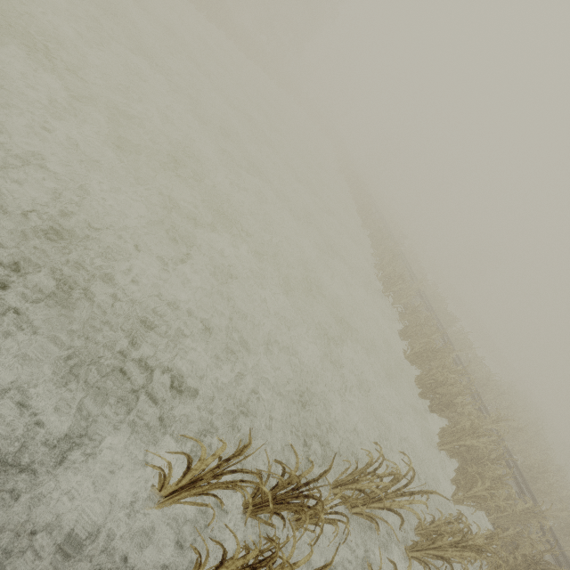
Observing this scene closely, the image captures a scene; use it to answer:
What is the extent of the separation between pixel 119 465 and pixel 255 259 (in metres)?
6.01

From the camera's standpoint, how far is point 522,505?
29.9ft

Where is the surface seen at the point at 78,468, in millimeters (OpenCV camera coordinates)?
(-2122, 1893, 2934)

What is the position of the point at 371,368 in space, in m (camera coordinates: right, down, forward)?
(3.02, 2.90, 9.91)

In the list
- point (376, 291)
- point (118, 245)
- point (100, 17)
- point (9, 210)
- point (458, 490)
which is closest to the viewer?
point (9, 210)

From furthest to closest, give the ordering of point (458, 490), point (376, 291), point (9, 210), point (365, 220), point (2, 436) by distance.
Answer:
point (365, 220)
point (376, 291)
point (458, 490)
point (9, 210)
point (2, 436)

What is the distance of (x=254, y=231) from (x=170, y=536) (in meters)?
7.89

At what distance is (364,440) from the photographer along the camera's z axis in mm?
7035

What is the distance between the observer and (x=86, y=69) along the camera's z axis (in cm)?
765

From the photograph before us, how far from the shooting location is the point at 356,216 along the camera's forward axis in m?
25.3

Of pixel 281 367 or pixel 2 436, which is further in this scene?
pixel 281 367

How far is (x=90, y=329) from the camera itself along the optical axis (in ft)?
12.6

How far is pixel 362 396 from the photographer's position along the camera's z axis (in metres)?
8.27

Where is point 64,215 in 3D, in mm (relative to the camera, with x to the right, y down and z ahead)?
(-3559, -1114, 4602)

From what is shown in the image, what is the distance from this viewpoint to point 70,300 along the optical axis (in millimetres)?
3887

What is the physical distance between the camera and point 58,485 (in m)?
2.75

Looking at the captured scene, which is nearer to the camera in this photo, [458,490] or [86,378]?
[86,378]

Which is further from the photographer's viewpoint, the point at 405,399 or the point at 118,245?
the point at 405,399

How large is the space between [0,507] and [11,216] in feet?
11.5

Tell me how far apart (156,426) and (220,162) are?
380 inches

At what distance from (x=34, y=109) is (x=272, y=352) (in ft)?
22.2

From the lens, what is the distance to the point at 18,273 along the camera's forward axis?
3.61m
